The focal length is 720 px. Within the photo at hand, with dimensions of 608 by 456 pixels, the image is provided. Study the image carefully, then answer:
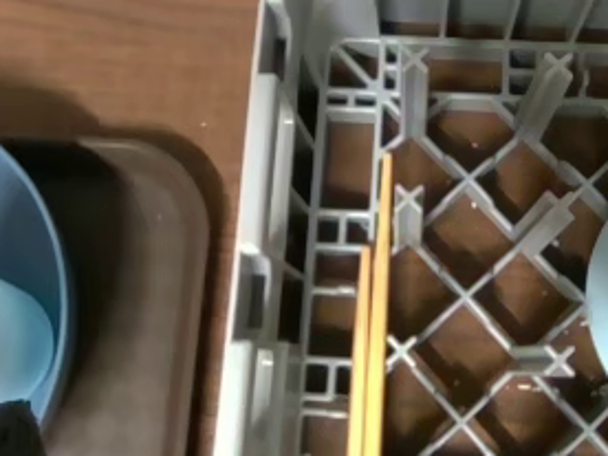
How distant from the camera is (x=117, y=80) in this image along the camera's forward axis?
1.245ft

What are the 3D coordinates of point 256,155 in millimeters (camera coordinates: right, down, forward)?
(-16, -26, 256)

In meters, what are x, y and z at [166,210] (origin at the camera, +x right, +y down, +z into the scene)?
(-0.066, -0.009, 0.359)

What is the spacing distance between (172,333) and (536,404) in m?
0.17

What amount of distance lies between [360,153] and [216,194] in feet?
0.24

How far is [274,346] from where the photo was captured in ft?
0.90

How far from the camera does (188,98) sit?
0.37 meters

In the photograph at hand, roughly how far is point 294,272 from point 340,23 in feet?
0.39

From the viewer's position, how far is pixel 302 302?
323mm

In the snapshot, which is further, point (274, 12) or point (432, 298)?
point (432, 298)

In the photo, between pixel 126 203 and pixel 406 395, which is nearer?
pixel 406 395

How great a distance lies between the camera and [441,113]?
34.4cm

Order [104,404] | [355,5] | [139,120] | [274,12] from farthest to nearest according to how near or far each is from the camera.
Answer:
[139,120] > [104,404] > [355,5] > [274,12]

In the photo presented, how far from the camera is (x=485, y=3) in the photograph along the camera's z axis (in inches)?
12.30

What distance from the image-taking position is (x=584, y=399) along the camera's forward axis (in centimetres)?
30.8

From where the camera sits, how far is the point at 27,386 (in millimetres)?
311

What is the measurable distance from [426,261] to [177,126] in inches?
5.68

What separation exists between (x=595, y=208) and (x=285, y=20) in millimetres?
163

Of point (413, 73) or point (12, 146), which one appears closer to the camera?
point (413, 73)

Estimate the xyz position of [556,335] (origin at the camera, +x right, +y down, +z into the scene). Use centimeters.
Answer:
(11.3, 4.8, 31.1)

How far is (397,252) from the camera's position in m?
0.33

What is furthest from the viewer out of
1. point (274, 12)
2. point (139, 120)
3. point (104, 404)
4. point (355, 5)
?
point (139, 120)

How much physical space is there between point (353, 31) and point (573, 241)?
14.3 centimetres
